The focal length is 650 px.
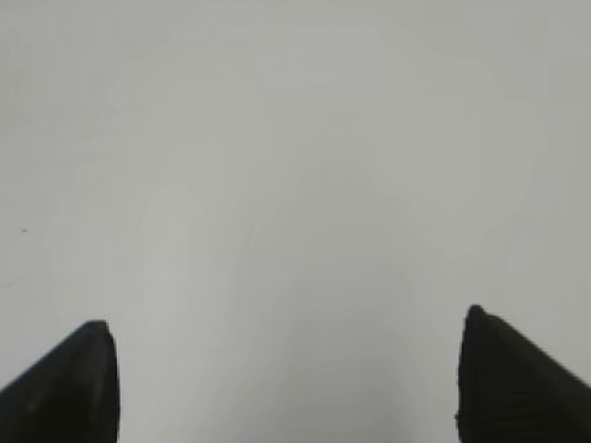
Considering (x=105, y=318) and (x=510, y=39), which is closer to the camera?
(x=105, y=318)

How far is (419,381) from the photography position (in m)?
0.352

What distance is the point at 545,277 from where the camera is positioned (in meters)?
0.394

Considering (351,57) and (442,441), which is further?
(351,57)

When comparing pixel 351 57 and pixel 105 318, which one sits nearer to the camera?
pixel 105 318

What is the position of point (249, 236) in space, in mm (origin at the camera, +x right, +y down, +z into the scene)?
(-29, 9, 401)

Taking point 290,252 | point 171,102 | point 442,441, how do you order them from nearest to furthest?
point 442,441
point 290,252
point 171,102

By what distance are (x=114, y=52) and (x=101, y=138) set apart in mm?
88

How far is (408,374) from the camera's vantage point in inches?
13.93

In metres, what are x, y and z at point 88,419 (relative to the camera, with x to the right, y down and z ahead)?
(-0.033, 0.031, 0.103)

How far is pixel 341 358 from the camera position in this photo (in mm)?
357

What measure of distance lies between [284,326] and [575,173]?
229mm

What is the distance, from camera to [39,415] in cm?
8.6

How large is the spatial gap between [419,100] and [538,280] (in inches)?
6.33

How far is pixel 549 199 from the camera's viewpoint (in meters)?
0.429

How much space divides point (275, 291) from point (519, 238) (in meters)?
0.158

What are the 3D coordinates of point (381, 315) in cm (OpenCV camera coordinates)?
(5.0, 5.4, 37.4)

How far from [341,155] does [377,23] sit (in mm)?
147

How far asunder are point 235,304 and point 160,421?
2.99 inches

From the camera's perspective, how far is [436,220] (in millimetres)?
415

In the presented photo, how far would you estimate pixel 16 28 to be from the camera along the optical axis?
0.504m

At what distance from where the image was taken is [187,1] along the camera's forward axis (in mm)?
533

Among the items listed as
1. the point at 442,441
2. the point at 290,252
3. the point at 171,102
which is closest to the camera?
the point at 442,441
